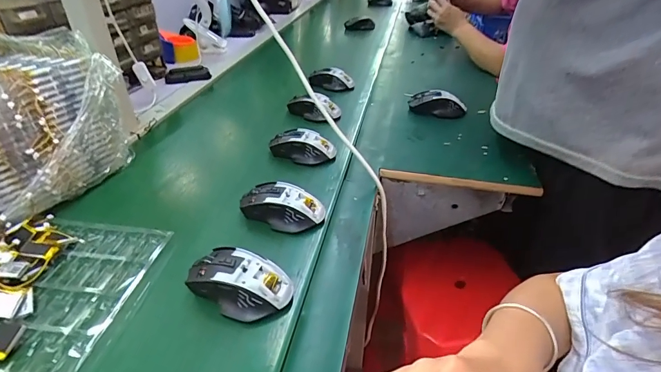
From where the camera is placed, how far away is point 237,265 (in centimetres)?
40.8

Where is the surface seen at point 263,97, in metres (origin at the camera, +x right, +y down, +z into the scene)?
(-0.174, -0.231, 0.990)

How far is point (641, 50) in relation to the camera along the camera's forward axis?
44.2 cm

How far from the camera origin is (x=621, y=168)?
0.49m

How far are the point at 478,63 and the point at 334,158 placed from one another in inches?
22.93

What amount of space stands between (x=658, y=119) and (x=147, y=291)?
619 millimetres

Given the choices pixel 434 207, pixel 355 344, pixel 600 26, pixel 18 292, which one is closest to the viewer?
pixel 18 292

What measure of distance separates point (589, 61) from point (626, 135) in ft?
0.34

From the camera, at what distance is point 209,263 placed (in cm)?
41.6

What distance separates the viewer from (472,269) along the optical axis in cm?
89.0

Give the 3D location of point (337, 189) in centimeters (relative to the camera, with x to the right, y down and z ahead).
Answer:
(1.2, 0.6, 59.2)

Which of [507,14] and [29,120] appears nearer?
[29,120]

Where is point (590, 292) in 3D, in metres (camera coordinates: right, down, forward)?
(0.226, 0.092, 0.334)

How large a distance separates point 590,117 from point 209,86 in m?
0.83

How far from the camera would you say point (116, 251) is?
1.561 feet

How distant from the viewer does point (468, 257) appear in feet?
3.01

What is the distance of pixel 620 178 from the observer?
1.642ft

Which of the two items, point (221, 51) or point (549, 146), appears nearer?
point (549, 146)

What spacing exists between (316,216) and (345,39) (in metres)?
1.20

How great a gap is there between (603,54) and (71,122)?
69.8 centimetres

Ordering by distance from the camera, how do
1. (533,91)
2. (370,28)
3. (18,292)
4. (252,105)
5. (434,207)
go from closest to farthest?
(18,292) → (533,91) → (434,207) → (252,105) → (370,28)

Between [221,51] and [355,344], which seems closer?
[355,344]

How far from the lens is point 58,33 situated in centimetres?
60.1
